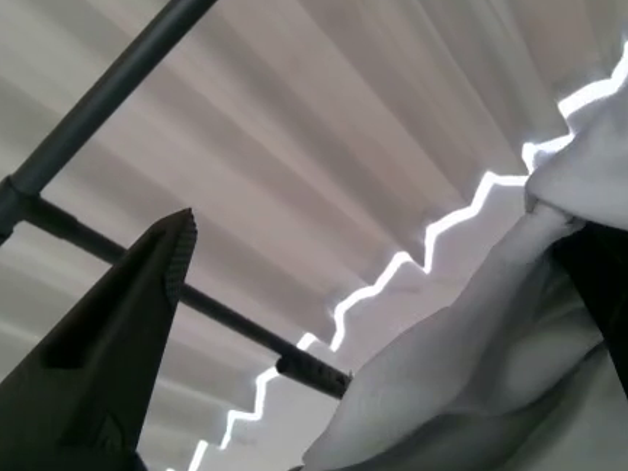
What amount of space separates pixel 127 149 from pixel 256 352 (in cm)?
76.8

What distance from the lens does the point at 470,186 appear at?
56.41 inches

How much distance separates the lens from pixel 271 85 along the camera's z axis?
1077mm

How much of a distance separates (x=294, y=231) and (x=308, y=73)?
0.425 m

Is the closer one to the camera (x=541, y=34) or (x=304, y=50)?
(x=304, y=50)

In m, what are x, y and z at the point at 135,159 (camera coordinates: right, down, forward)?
(-0.391, -0.169, 1.059)

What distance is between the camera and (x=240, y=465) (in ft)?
5.090

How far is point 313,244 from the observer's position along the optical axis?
135.2cm

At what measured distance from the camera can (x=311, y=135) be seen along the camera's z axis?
46.39 inches

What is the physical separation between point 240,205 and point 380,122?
42.0cm

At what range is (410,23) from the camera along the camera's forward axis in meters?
1.095

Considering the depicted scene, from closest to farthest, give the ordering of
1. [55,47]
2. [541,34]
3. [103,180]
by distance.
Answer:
1. [55,47]
2. [103,180]
3. [541,34]

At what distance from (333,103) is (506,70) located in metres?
0.496

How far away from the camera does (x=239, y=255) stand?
1.280 m

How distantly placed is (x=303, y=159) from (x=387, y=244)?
1.353 feet

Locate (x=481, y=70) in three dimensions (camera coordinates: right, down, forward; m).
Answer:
(0.445, -0.435, 1.215)

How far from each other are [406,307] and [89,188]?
0.932m

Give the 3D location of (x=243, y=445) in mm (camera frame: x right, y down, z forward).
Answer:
(-233, 704, 1584)

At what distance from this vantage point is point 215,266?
4.121 ft

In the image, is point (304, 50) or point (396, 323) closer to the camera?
point (304, 50)

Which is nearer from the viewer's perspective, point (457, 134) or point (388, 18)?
point (388, 18)

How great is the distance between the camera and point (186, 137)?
3.512 ft

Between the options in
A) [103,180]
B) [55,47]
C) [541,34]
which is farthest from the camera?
[541,34]
